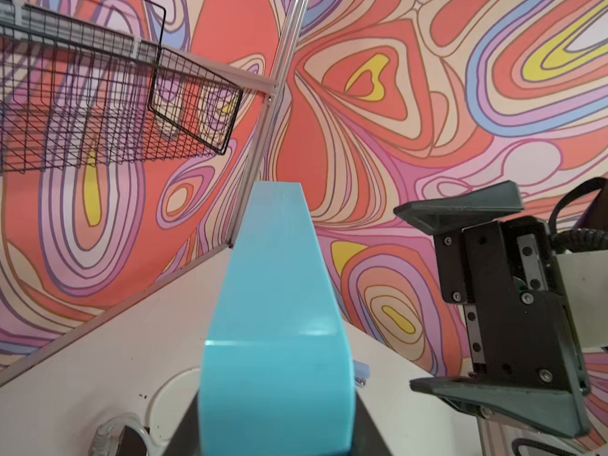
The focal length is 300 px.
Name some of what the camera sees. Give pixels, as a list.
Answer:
- strip (278, 321)

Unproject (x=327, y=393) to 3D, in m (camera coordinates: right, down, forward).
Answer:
(0.004, 0.031, 0.063)

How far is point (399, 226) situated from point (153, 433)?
74.9cm

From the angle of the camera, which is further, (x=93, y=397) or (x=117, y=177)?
(x=117, y=177)

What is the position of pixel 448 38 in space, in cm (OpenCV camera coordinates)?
(28.9, -36.3, 63.5)

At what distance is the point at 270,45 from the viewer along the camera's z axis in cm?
70.5

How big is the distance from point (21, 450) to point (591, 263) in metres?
0.591

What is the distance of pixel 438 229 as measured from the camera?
0.809 feet

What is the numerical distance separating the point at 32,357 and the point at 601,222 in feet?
2.334

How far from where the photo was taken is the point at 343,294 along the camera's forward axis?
2.865 ft

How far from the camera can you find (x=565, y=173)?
63.3 centimetres

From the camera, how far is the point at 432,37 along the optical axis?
2.113 ft

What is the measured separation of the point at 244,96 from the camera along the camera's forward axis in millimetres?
703

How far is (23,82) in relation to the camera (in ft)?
1.015

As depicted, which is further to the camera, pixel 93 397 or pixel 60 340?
pixel 60 340

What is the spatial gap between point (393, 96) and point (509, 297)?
0.582 meters

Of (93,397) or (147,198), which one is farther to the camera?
(147,198)

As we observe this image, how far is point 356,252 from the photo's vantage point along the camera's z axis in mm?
826
